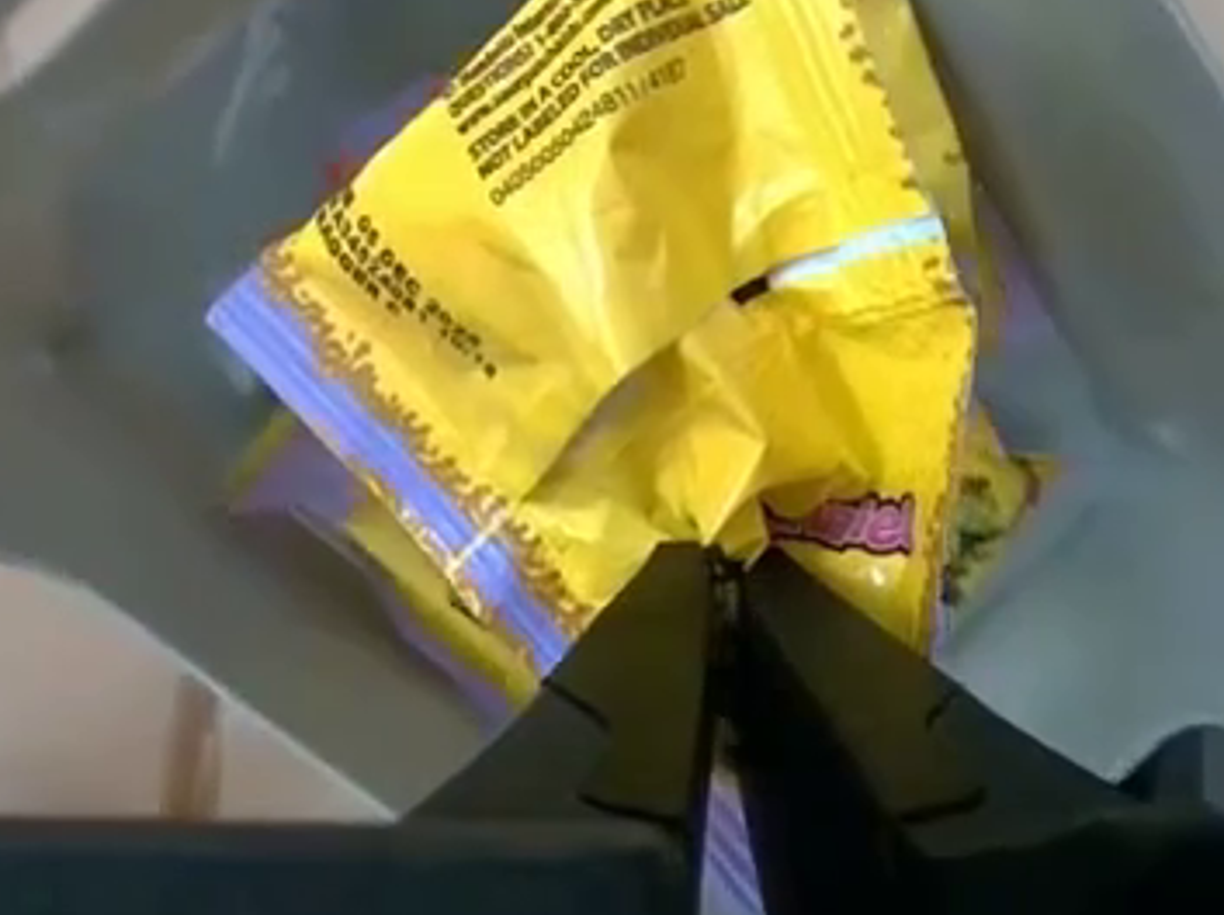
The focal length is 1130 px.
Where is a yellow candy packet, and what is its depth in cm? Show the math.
Pixel: (612, 327)
Edge pixels: (472, 60), (946, 542)
Size in pixels = √((946 - 472)² + (542 - 60)²) = 676 px
Physical size ≈ 6.0 cm
Distance = focal length × physical size / size in pixels = 1130 × 6.0 / 676 = 10.0 cm
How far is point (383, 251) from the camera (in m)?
0.106
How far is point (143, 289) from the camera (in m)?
0.181
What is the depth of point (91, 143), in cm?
17.3
